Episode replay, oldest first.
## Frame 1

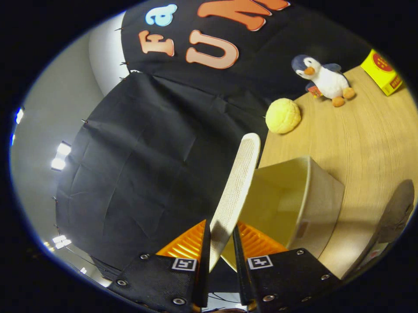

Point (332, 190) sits 7.4 inches from the camera.
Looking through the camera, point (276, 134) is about 25.1 inches away.
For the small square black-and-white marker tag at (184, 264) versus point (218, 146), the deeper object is point (218, 146).
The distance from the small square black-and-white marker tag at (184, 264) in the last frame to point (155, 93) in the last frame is 47.5 inches.
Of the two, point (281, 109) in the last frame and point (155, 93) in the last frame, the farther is point (155, 93) in the last frame.
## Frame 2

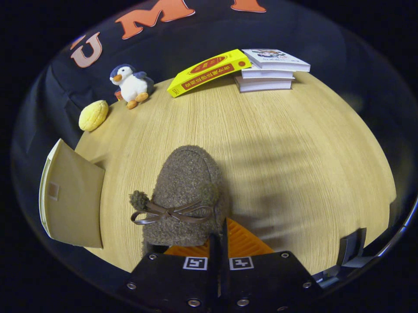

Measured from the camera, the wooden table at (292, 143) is 9.4 inches away.
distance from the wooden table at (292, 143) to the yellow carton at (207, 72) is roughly 12.2 inches
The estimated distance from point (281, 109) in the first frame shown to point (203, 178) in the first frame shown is 26.8 inches.
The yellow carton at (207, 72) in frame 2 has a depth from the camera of 13.2 inches.
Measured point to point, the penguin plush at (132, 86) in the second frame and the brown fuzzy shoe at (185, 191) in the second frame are 21.2 inches apart.
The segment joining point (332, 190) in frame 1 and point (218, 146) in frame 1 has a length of 34.0 inches.
